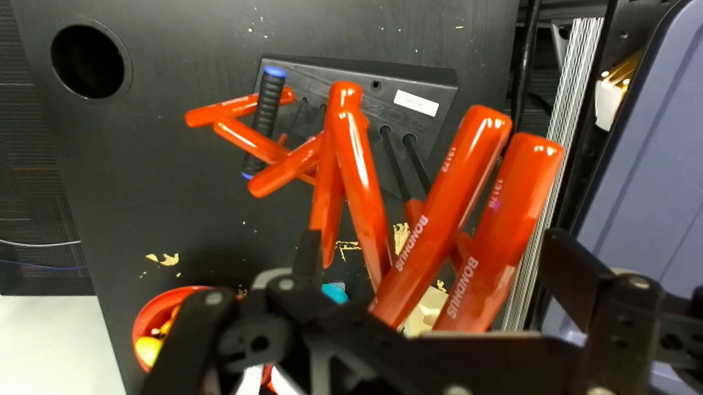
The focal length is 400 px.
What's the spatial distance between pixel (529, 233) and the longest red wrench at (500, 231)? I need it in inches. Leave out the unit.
0.4
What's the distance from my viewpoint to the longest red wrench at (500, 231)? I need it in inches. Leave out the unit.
5.7
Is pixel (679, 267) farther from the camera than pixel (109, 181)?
no
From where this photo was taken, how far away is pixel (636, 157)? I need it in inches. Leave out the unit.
12.5
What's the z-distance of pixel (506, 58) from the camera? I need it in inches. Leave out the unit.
16.3
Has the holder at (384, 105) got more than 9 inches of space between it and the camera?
yes
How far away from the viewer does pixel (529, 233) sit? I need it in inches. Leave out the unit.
5.8
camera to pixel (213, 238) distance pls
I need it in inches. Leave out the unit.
19.5
